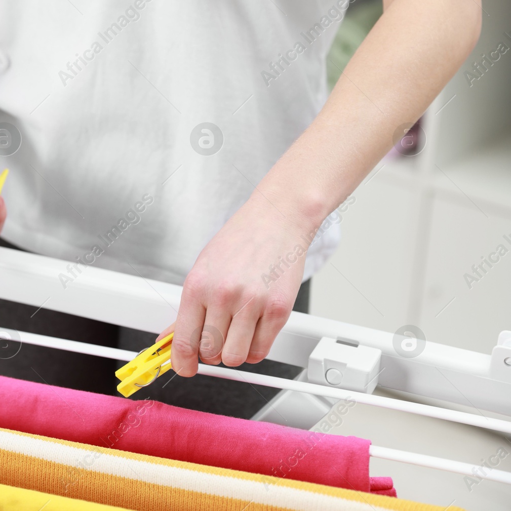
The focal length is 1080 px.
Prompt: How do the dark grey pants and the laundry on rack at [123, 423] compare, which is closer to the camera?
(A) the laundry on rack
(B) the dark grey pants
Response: A

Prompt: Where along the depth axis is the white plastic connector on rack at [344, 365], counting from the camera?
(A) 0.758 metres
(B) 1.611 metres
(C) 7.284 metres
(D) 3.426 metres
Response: A

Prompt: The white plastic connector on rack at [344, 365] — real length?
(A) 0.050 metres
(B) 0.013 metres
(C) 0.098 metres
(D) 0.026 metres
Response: A

